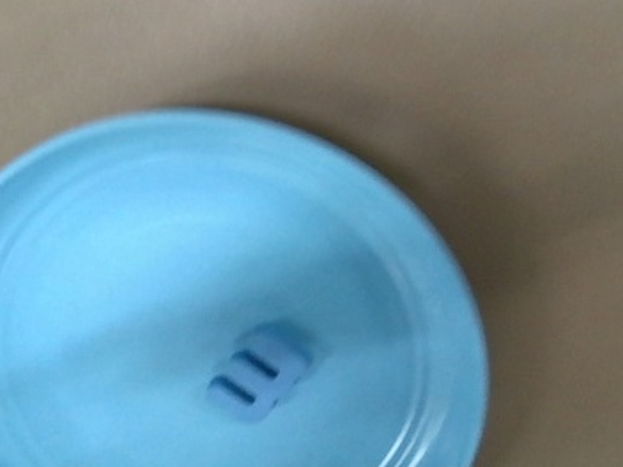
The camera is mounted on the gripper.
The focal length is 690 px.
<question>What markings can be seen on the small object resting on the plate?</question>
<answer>It has two dark, parallel slots or grooves.</answer>
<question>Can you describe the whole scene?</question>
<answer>A round, light blue plate sits on a plain brownish surface, cut off by the left and bottom edges of the photo. A small blue object with scalloped edges lies on the plate. The image is slightly blurry, with soft shadows across the plate and the surface beside it.</answer>
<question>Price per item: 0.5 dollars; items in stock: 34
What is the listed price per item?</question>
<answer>The listed price is 0.5 dollars per item.</answer>
<question>Need depth of the point at 225,301 from the camera.</question>
<answer>244 millimetres</answer>
<question>Say the depth of the blue plate near 55,280.</question>
<answer>244 millimetres</answer>
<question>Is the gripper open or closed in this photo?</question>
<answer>The gripper isn't visible in this photo, so it's not possible to tell.</answer>
